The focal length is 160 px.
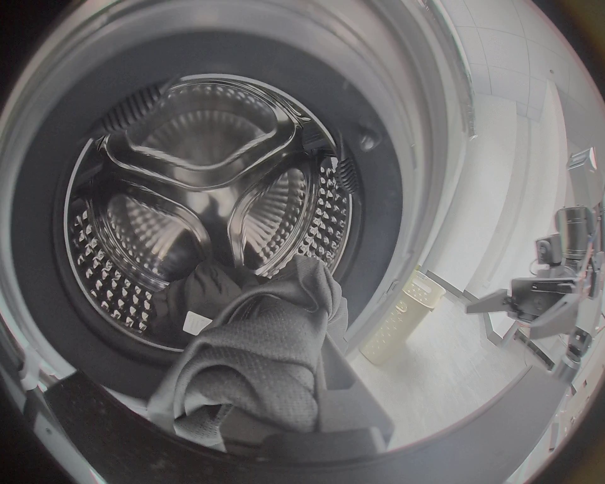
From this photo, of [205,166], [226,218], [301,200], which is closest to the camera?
[205,166]

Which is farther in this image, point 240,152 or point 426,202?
point 240,152

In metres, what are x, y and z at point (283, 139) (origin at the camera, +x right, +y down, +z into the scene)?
(-0.040, -0.232, 0.334)

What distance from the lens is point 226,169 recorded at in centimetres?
28.4

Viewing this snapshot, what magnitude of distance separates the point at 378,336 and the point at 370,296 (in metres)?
0.506

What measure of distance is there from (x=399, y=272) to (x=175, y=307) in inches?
12.44

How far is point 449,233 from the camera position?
158.8 centimetres

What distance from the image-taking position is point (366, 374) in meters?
0.491

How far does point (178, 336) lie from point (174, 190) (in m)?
0.242

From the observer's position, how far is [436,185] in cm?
14.2

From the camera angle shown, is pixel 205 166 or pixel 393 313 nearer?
pixel 205 166

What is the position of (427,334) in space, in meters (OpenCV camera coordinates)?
(0.790, 0.583, 0.780)

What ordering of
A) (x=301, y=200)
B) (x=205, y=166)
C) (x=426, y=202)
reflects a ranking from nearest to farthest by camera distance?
(x=426, y=202) → (x=205, y=166) → (x=301, y=200)

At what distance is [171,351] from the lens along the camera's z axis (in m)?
0.140

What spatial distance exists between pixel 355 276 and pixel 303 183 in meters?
0.319

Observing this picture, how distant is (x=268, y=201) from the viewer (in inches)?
15.55

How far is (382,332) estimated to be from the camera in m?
0.519

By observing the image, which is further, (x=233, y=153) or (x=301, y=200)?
(x=301, y=200)

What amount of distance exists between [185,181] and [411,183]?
1.100ft

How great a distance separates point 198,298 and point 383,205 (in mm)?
260

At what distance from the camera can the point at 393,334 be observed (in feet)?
1.585

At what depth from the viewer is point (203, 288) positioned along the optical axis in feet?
0.708

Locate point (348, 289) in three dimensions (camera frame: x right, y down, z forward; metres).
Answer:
(0.060, 0.061, 0.198)
